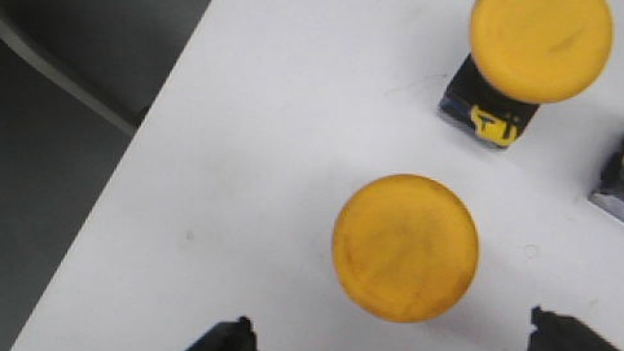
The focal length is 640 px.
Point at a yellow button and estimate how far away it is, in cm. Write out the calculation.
Pixel: (404, 232)
Edges: (405, 175), (405, 321)
Size in the image = 321 - 175 = 146 px
Real size ≈ 3.7 cm
Distance from the camera = focal length · real size / size in the image = 640 · 3.7 / 146 = 16.2 cm
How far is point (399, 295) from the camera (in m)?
0.161
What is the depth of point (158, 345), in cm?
23.2
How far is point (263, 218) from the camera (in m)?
0.236
